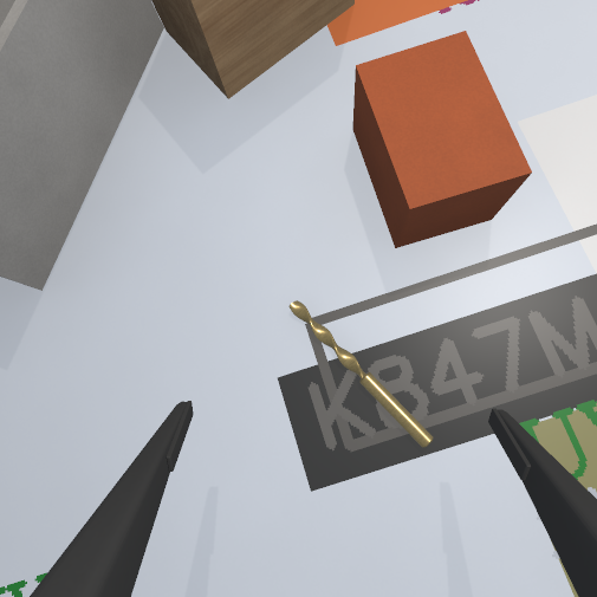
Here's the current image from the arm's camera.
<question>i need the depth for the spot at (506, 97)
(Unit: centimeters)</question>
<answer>15.2 centimeters</answer>
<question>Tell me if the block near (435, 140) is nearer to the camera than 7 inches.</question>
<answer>yep</answer>
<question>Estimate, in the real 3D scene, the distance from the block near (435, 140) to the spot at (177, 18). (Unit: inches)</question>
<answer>4.1 inches</answer>
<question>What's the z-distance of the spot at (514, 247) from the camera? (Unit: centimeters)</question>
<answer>13.8 centimeters</answer>
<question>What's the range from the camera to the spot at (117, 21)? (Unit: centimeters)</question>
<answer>15.1 centimeters</answer>
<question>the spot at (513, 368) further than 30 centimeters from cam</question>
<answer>nope</answer>
